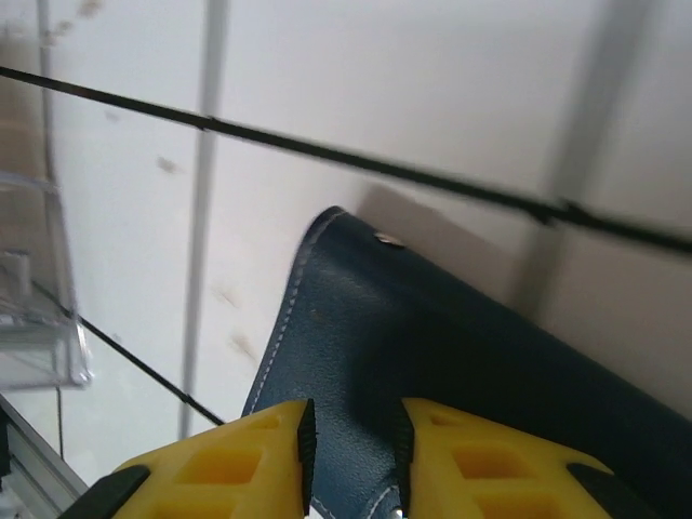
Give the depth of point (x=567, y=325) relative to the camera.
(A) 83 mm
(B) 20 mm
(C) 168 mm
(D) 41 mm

A

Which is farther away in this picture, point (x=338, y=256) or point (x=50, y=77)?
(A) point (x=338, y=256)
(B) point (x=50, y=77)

B

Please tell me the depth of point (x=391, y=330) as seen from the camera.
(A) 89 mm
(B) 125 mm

A

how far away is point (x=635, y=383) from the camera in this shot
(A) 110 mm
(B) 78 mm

B

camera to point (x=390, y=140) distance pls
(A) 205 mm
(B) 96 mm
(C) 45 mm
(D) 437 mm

B

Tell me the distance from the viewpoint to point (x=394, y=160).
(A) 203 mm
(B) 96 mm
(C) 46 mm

B

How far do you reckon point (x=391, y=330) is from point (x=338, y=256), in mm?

19 mm

